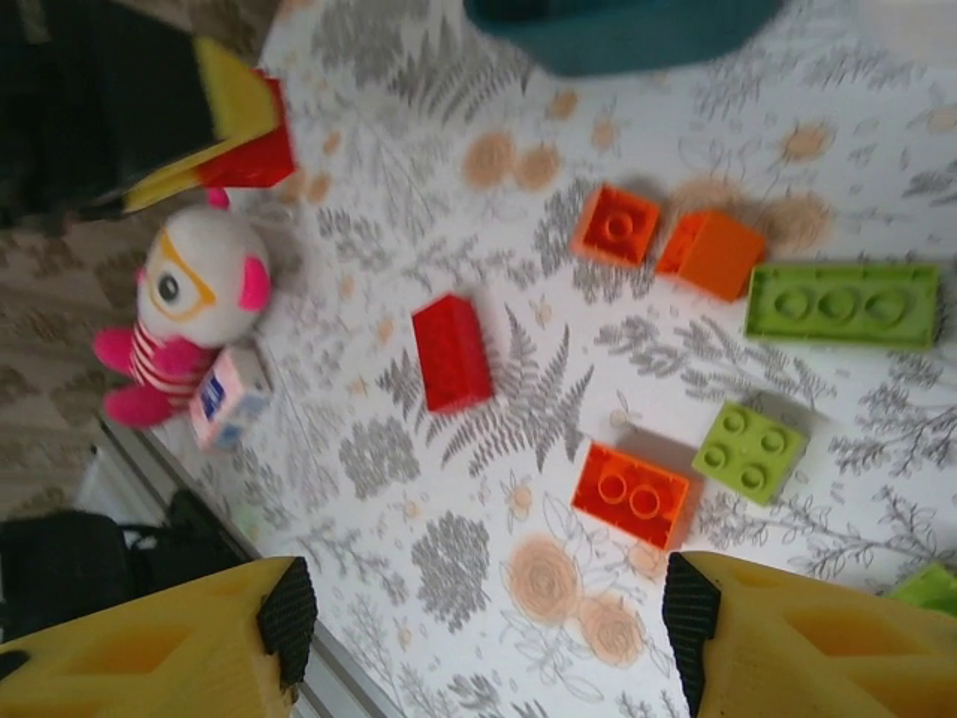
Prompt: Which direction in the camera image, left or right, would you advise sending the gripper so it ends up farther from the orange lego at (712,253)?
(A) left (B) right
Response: A

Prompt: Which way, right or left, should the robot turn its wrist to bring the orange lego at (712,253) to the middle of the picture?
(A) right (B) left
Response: A

